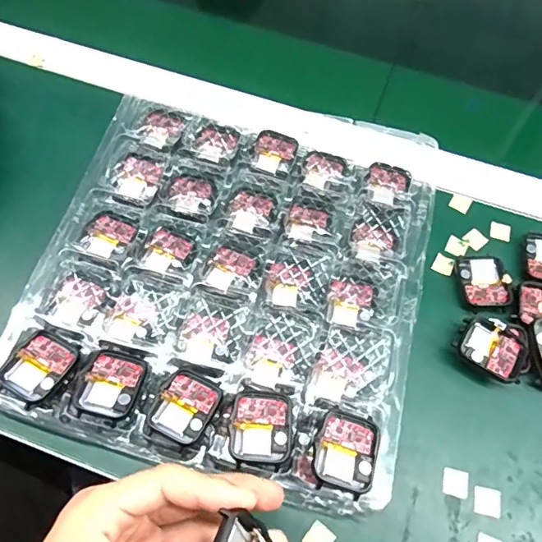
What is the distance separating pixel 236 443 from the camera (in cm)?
29.3

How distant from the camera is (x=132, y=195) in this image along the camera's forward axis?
38.5 cm

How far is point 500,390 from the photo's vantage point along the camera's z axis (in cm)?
33.7

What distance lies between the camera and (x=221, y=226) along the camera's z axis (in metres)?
0.374

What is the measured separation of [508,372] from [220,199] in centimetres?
24.5

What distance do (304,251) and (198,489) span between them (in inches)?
7.41

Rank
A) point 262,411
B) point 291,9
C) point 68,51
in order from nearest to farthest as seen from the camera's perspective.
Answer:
point 262,411
point 68,51
point 291,9

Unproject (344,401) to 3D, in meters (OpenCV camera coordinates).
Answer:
(0.048, 0.086, 0.316)

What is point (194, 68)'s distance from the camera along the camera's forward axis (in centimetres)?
57.2

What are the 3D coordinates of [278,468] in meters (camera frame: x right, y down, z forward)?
(0.005, 0.118, 0.287)

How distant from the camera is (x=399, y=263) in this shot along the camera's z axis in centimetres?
35.9

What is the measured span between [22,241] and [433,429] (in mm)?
342

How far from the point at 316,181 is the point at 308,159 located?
2.2cm

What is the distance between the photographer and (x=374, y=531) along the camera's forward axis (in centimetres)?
30.1

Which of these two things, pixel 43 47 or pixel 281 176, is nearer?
pixel 281 176

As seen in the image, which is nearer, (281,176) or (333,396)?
(333,396)

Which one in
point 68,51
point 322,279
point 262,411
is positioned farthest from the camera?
point 68,51

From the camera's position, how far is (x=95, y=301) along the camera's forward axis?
0.343 metres

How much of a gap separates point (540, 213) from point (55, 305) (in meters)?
0.393

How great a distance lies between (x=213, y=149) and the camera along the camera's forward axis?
0.405 metres

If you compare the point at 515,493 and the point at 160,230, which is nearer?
the point at 515,493

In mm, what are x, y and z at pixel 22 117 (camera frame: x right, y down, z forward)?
(-222, -138, 429)

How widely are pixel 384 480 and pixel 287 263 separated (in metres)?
0.159
